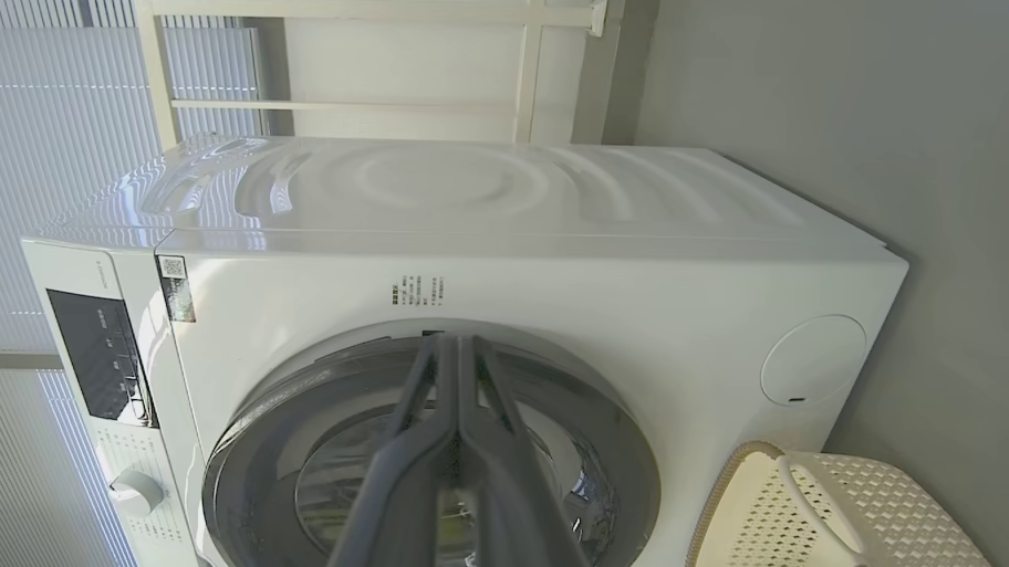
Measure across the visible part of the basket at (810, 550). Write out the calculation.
Physical span ≈ 26.8 cm
Edges: (689, 550), (977, 550)
Span in pixels = 977 - 689 = 288 px
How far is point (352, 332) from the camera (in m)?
0.47
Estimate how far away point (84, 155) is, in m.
1.18
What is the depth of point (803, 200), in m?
0.58
